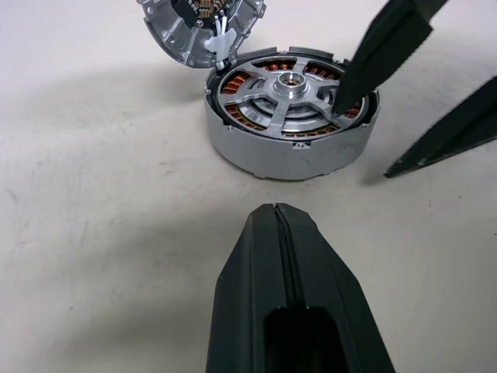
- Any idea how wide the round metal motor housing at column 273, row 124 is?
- 8.7 centimetres
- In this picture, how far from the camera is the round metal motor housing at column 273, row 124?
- 15.4 centimetres
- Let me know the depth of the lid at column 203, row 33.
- 16.6 centimetres
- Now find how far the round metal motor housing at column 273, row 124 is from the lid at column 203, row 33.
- 6.5 centimetres
